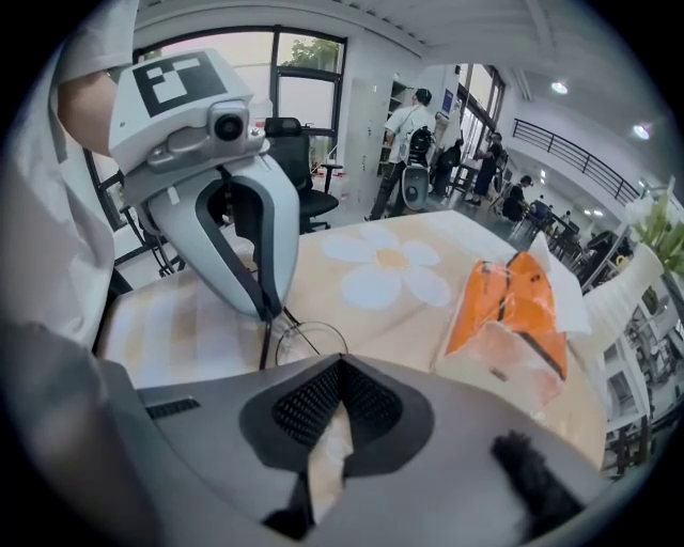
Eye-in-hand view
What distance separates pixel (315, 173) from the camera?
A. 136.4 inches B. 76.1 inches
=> B.
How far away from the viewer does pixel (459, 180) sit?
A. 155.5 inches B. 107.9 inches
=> B.
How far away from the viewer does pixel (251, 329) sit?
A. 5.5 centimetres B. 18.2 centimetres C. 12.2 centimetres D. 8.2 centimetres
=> C.
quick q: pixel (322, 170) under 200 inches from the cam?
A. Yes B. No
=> A.
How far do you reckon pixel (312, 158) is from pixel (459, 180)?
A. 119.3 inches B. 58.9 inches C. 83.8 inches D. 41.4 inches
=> A.
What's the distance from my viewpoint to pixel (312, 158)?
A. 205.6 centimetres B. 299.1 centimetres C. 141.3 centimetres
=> A.
